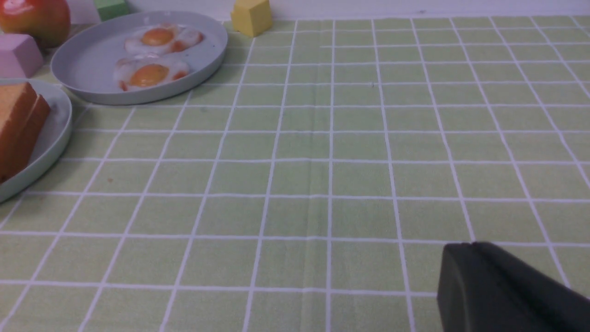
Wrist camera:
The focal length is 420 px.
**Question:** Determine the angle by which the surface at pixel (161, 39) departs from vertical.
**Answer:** ~80 deg.

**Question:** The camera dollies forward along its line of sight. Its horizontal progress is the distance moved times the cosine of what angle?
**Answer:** ~43 deg.

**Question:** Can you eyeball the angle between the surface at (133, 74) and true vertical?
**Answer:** ~81 deg.

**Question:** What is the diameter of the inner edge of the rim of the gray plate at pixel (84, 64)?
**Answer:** ~17.9 cm.

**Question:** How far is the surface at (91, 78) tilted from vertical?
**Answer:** ~89 deg.

